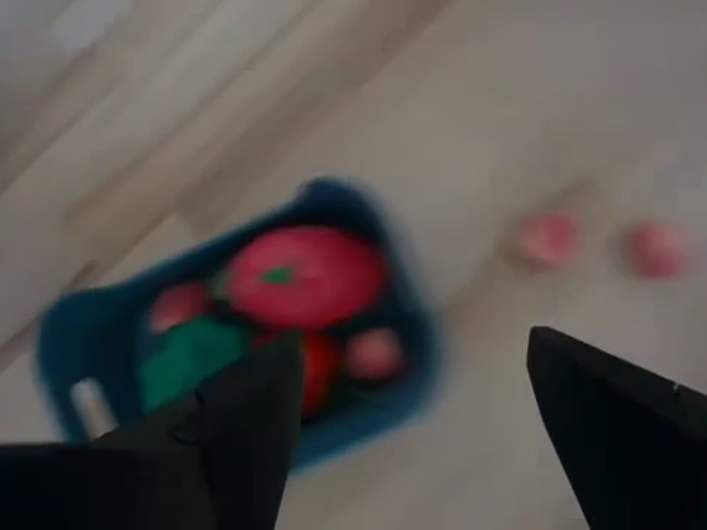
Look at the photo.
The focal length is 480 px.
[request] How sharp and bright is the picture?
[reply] Blurry and rather dim
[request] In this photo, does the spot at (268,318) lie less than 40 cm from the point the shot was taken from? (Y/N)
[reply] Y
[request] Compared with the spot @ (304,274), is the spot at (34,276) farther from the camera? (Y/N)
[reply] Y
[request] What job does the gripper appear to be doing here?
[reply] Possibly gathering small items into a container
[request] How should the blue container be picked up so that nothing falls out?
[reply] Grip it firmly by the rim or handle and keep it level as you lift.
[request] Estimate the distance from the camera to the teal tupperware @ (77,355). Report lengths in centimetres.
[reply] 21.0 cm
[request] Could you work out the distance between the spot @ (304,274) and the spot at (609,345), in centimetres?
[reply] 15.9 cm
